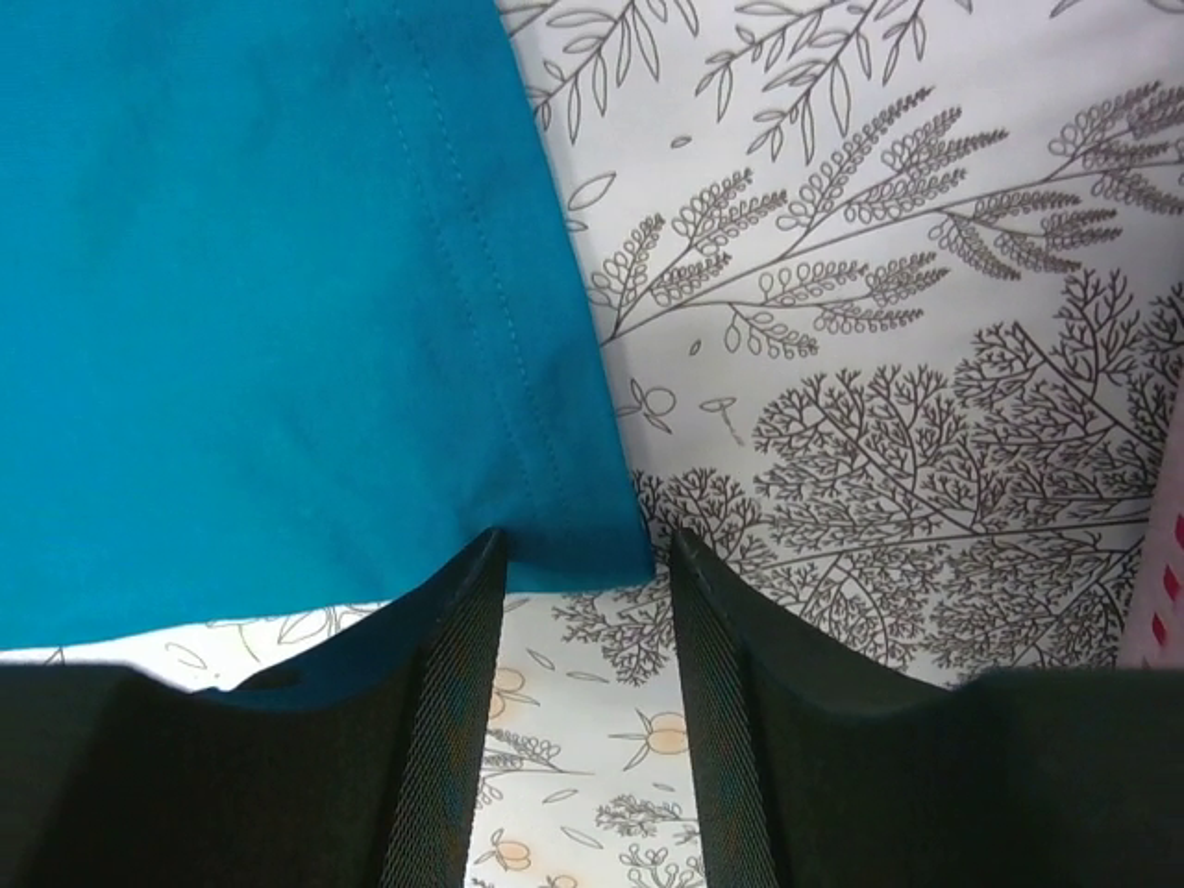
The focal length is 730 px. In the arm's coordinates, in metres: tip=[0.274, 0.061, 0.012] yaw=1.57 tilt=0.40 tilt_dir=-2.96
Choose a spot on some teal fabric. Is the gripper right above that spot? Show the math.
Teal fabric: at (302, 361)
Going straight down, the gripper lands at: (586, 539)
Offset right in the picture: about -0.054 m
Offset up in the picture: about 0.038 m
Picture right, in the arm's axes = (cos(yaw), sin(yaw)) = (cos(1.57), sin(1.57)) = (0.001, 1.000)
Picture up, in the arm's axes = (-sin(yaw), cos(yaw)) = (-1.000, 0.001)
Move = offset right * picture right + offset up * picture up = -0.054 * (0.001, 1.000) + 0.038 * (-1.000, 0.001) = (-0.038, -0.054) m
Goal = tip + move = (0.274, 0.061) + (-0.038, -0.054) = (0.236, 0.007) m
Length of the move = sqrt((-0.038)^2 + (-0.054)^2) = 0.066 m
Lined up (within 0.02 m)? 0.066 >= 0.02, so no
